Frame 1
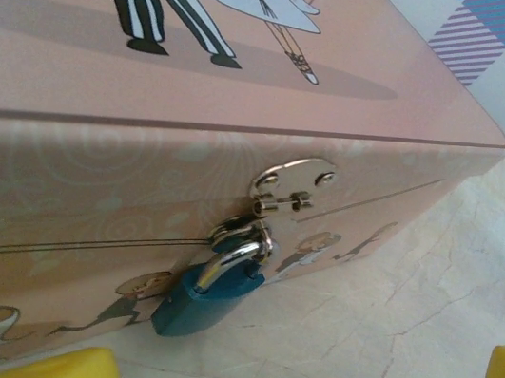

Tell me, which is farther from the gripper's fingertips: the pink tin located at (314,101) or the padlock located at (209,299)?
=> pink tin
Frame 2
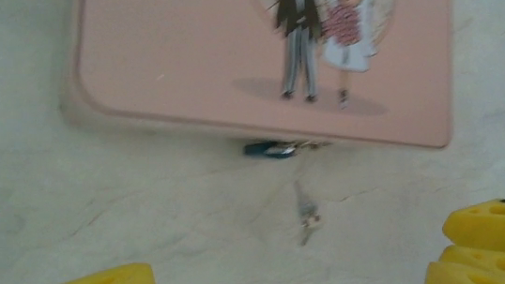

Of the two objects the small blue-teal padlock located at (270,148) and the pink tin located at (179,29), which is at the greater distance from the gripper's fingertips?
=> small blue-teal padlock
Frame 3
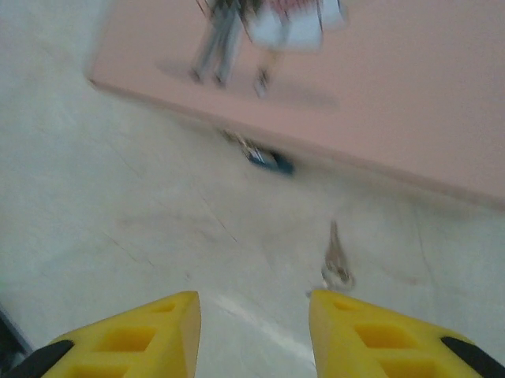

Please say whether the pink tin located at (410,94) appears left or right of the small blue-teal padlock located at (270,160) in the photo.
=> right
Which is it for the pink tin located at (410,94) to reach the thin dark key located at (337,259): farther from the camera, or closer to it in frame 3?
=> farther
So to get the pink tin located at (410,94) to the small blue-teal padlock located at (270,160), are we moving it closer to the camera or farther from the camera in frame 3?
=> farther
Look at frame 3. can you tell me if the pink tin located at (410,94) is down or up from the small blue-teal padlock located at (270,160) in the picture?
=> up
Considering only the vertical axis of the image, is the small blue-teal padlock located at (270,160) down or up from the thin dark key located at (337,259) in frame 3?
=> up
